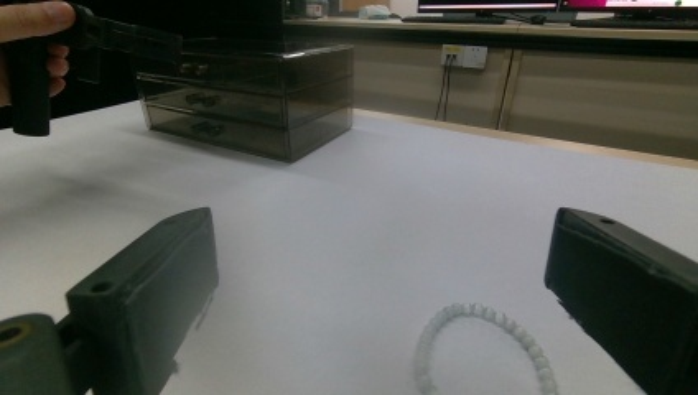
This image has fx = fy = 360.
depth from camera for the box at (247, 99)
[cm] 35.6 cm
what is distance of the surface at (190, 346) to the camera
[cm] 17.1 cm
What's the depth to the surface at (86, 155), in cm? 38.6 cm
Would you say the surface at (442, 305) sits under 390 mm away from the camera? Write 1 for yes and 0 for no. 1
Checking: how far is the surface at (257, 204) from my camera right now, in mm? 291 mm
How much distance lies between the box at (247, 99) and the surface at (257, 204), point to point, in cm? 12.5 cm
